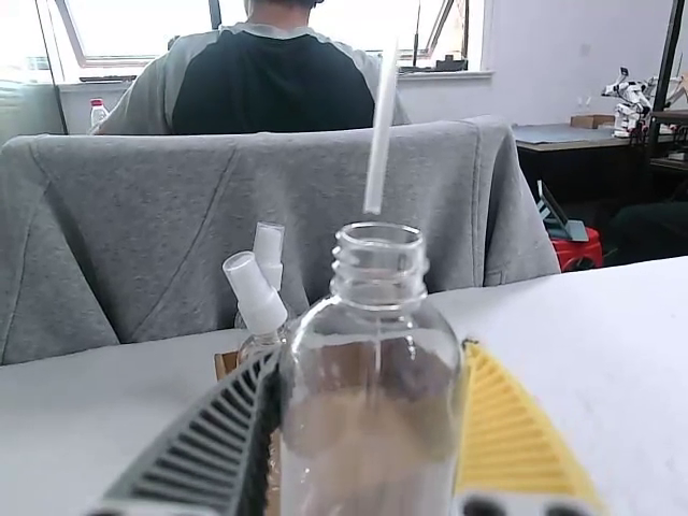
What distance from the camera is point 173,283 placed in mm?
426

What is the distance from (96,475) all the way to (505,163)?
1.388ft

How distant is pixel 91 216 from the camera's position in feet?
1.301

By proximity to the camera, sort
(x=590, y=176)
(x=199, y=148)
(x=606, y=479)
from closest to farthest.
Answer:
1. (x=606, y=479)
2. (x=199, y=148)
3. (x=590, y=176)

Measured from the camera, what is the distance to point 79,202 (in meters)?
0.390

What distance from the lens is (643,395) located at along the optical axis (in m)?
0.337

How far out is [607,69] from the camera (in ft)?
8.499

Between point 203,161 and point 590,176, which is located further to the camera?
point 590,176

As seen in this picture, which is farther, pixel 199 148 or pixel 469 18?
pixel 469 18

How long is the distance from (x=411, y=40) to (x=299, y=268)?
2.298m

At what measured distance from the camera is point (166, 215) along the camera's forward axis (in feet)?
1.340

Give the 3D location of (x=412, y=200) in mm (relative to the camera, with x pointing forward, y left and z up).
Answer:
(464, -72, 53)

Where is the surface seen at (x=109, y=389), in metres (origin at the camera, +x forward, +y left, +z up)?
(0.361, 0.168, -0.098)

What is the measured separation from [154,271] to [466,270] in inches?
11.92

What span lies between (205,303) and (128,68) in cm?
220.4

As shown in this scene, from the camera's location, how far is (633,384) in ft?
1.137

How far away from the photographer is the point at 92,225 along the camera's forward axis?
399 millimetres
